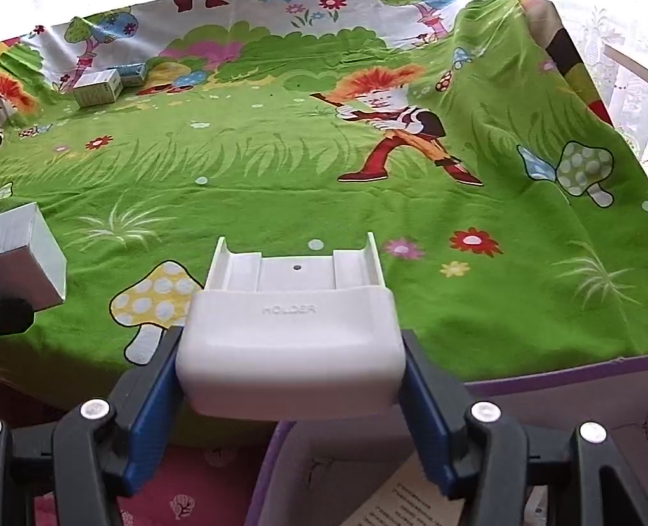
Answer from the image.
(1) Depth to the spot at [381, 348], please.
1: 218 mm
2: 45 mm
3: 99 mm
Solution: 3: 99 mm
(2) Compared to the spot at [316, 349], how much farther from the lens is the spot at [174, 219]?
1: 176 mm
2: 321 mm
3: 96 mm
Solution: 1: 176 mm
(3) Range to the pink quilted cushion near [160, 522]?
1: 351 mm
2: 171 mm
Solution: 2: 171 mm
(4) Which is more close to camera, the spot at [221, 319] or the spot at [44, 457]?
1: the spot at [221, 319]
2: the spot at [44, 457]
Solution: 2: the spot at [44, 457]
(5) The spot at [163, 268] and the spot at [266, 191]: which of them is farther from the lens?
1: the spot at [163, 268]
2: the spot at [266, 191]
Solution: 2: the spot at [266, 191]
